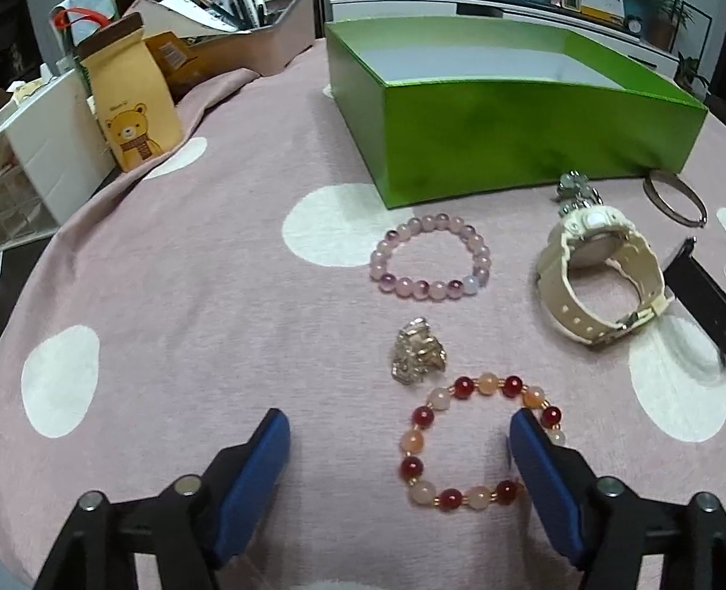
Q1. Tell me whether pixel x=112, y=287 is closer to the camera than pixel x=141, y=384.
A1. No.

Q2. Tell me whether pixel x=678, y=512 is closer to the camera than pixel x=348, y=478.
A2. Yes.

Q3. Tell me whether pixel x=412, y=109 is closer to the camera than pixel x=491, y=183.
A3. Yes.

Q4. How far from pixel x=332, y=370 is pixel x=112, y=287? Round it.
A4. 15 centimetres.

